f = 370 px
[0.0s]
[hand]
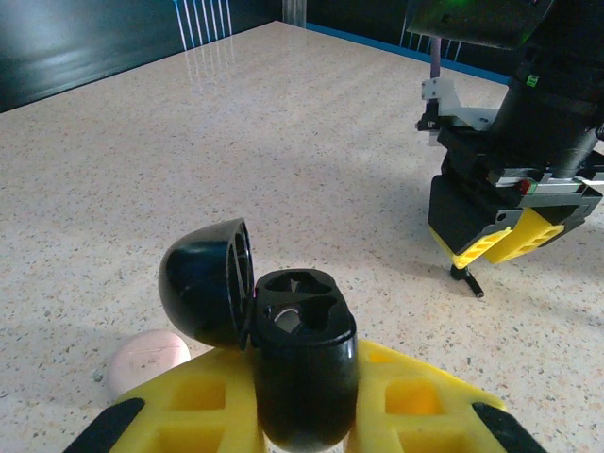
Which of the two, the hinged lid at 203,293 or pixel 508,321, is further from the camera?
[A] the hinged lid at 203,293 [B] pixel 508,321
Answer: B
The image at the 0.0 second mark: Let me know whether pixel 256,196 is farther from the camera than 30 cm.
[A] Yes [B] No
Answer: A
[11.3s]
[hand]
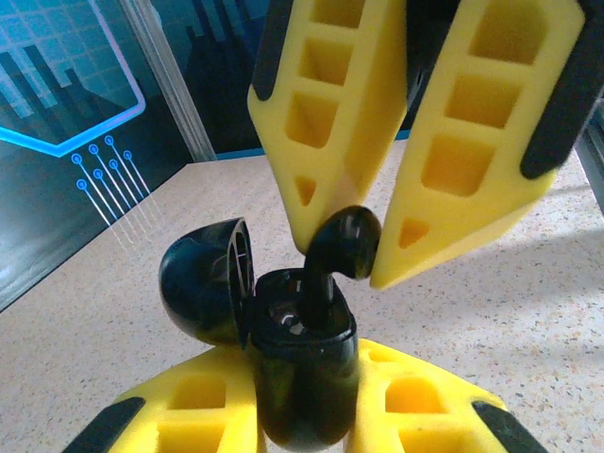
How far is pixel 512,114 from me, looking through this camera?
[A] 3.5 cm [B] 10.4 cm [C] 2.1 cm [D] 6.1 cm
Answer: D
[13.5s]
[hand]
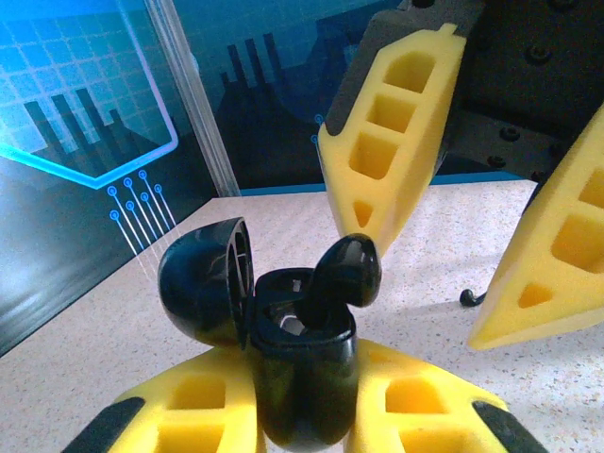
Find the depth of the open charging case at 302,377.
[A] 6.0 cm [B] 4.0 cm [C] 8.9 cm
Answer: A
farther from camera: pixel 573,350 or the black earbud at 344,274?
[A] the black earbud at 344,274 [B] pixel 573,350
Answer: B
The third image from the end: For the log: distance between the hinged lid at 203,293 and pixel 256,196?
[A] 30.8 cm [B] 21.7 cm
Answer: A
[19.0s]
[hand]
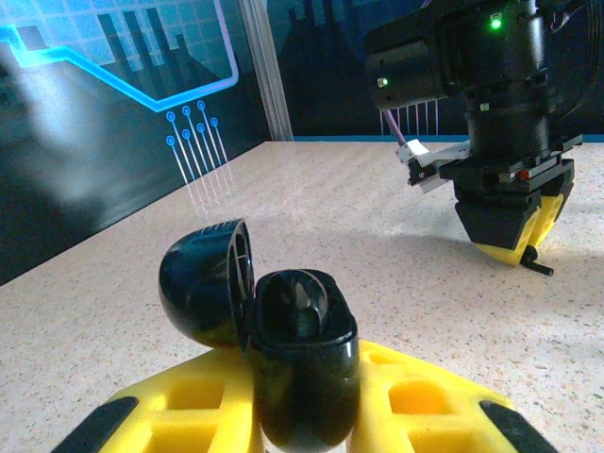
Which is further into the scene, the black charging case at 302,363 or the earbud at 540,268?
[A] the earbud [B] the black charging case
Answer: A
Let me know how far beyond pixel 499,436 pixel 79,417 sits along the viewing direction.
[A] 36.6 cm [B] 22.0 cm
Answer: B
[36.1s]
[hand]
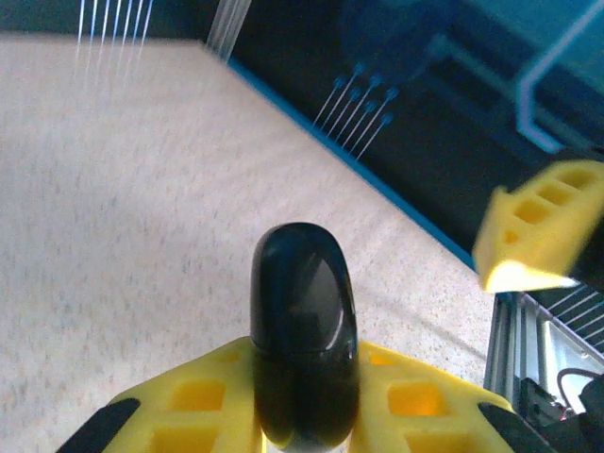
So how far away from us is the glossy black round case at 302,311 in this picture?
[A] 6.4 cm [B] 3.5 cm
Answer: A
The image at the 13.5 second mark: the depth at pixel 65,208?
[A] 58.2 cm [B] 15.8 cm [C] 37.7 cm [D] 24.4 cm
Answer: A
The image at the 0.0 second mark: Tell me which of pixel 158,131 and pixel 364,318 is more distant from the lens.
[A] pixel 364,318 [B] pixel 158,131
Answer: B
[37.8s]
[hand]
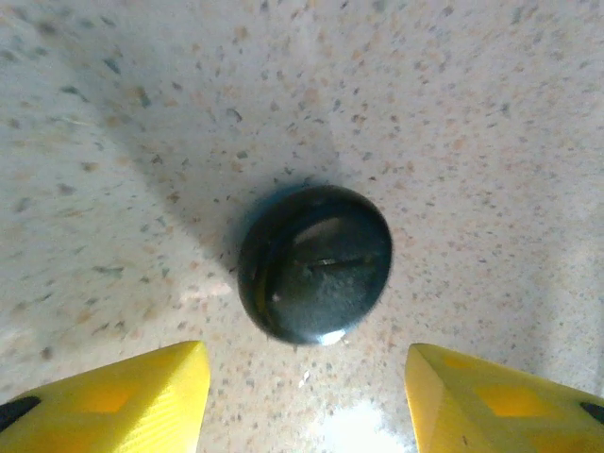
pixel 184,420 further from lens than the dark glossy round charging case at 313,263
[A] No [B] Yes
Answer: A
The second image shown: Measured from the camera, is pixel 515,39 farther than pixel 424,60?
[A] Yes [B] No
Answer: B
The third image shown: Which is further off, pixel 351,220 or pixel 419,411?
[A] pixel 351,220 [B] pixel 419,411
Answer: A
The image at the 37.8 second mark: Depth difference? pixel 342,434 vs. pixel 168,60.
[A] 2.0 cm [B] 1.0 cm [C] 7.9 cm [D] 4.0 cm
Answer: C
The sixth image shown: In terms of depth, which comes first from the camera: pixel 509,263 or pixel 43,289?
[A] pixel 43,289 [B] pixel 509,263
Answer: A
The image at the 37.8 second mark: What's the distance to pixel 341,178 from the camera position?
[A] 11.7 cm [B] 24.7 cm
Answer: A
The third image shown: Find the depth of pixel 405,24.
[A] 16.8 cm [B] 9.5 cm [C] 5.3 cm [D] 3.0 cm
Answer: B
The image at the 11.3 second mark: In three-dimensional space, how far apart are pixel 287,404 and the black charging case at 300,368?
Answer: 0.7 cm
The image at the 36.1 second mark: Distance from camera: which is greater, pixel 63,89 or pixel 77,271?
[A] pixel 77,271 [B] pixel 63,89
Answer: B
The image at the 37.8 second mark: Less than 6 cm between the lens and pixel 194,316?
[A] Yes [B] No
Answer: B
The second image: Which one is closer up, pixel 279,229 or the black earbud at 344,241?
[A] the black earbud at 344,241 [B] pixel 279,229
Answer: A
